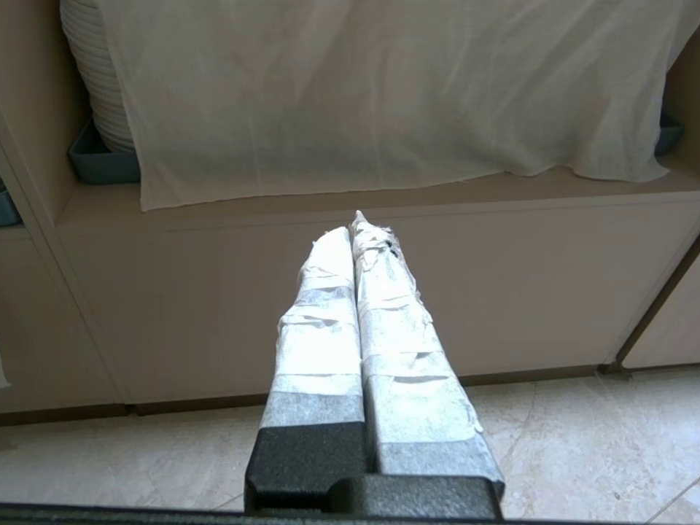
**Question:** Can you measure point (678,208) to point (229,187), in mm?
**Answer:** 576 millimeters

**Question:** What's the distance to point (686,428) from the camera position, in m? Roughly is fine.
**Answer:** 0.82 meters

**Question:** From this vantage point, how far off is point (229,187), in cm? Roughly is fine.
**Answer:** 56 centimeters

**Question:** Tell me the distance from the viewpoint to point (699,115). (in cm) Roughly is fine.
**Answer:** 64 centimeters

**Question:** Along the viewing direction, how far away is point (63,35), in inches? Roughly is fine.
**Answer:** 21 inches

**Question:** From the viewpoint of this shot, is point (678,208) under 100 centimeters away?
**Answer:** Yes

